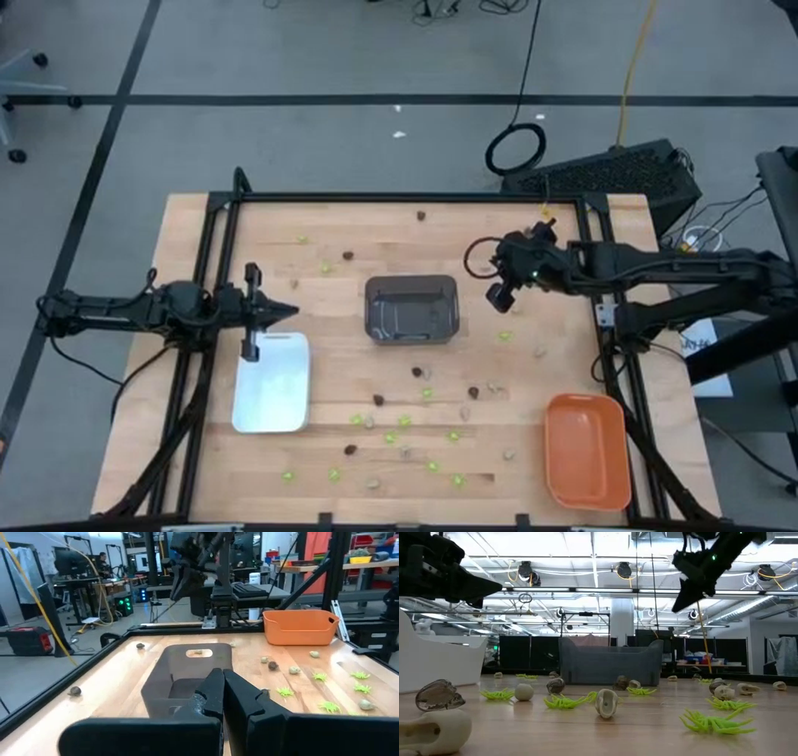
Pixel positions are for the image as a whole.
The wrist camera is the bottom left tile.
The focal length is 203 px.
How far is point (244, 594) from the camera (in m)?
1.08
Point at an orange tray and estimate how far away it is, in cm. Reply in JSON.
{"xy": [299, 625], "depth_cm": 69.5}
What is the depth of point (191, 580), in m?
0.47
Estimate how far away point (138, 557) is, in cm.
443.1
